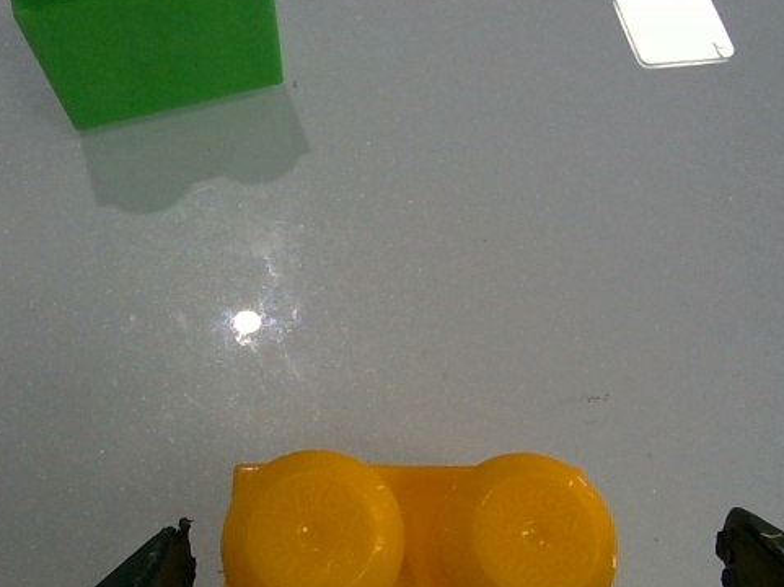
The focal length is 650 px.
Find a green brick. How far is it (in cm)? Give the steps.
Position in the image: (149, 46)
Opposite edges: (35, 54), (279, 54)
Size in pixels = 279 - 35 = 244 px
Actual size ~ 6.5 cm
Distance from the camera = focal length * actual size / size in pixels = 650 * 6.5 / 244 = 17.3 cm
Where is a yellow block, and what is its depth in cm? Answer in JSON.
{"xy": [418, 553], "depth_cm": 10.2}
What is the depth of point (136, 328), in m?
0.17
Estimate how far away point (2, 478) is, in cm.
15.5
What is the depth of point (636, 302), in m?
0.18
